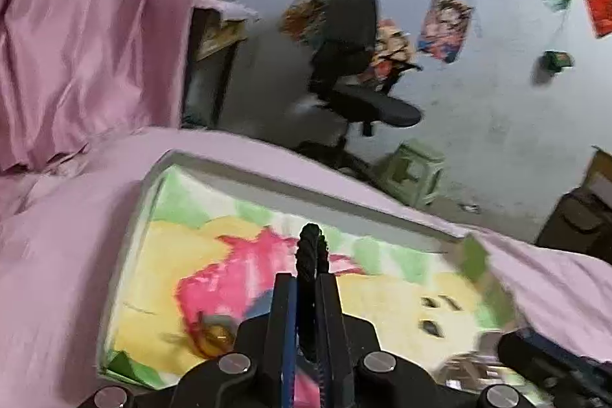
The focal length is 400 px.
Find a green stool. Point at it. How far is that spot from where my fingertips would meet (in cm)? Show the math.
Where the fingertips would meet: pixel (301, 287), depth: about 13.1 cm
Green stool: pixel (412, 172), depth: about 205.7 cm
Ahead = object depth - fingertip depth = 205.7 - 13.1 = 192.6 cm
Right of the fingertips: about 57.9 cm
Down from the fingertips: about -9.1 cm
Straight-line distance = sqrt(ahead^2 + right^2 + down^2) = sqrt(192.6^2 + 57.9^2 + (-9.1)^2) = 201.3 cm
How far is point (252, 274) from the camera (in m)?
0.293
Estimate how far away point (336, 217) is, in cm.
40.9
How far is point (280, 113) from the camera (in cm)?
213.3
